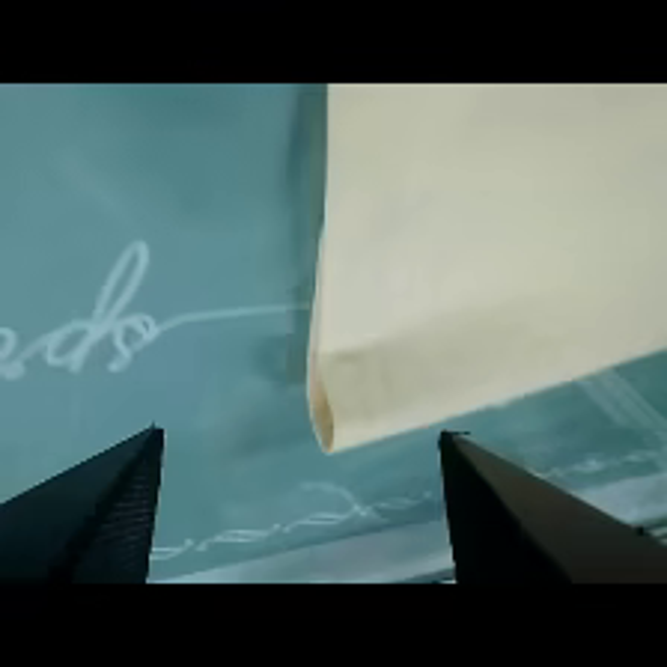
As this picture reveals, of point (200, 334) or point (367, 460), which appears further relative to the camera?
point (367, 460)

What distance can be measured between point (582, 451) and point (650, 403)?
1.47 inches

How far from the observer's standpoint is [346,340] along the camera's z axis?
0.759 feet

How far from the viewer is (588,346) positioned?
277mm

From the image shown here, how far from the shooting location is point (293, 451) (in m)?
0.265

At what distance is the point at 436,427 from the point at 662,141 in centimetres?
12.9

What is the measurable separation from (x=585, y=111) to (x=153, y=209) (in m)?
0.127

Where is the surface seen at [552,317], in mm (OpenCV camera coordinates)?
(87, -10, 258)

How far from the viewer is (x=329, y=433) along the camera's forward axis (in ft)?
0.780

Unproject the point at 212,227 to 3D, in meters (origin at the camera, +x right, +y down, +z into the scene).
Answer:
(-0.026, -0.031, 0.192)

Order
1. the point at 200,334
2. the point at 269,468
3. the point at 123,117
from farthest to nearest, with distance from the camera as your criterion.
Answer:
the point at 269,468
the point at 200,334
the point at 123,117

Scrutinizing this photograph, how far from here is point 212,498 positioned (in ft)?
0.871

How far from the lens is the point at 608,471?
358 millimetres

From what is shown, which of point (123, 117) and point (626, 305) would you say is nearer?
point (123, 117)

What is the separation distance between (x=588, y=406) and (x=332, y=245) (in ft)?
0.542

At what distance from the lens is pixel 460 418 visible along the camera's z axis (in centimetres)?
28.7

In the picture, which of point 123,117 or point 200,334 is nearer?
point 123,117

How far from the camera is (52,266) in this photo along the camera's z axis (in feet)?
0.601

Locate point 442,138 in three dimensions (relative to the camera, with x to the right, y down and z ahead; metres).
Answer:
(0.036, -0.056, 0.195)

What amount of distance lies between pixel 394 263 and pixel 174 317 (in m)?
0.068

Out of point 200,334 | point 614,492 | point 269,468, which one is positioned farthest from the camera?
point 614,492

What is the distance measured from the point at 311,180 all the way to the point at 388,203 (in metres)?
0.025

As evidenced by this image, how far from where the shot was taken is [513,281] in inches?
9.45
